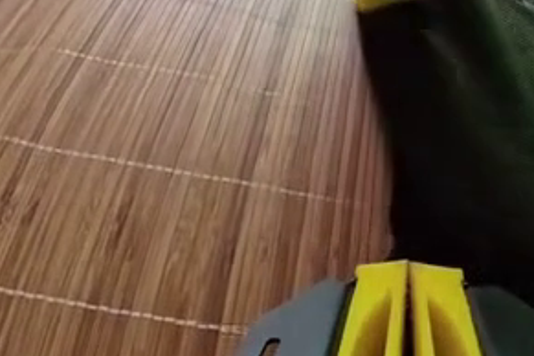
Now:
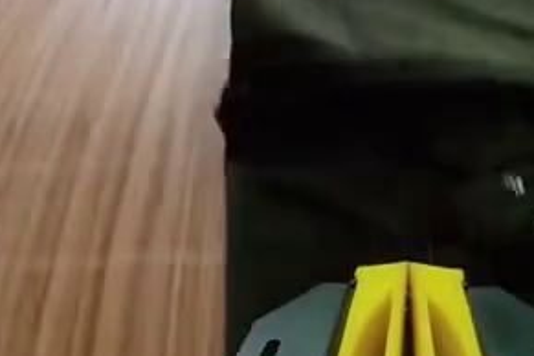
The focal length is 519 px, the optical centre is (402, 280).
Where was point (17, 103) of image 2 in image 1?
[19, 151]
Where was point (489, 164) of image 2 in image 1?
out of view
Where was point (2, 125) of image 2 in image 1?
out of view
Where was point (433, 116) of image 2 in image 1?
out of view
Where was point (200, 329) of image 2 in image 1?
out of view
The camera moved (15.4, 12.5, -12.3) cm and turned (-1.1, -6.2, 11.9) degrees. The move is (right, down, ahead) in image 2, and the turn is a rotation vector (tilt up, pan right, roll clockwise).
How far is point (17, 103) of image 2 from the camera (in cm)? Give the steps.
Match in image 1: (19, 151)
Lens distortion: too large to triangulate
Depth by eye ≈ 37.4 cm
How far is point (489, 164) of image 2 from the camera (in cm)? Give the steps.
Match in image 1: out of view, so can't triangulate
Depth by eye ≈ 35.6 cm
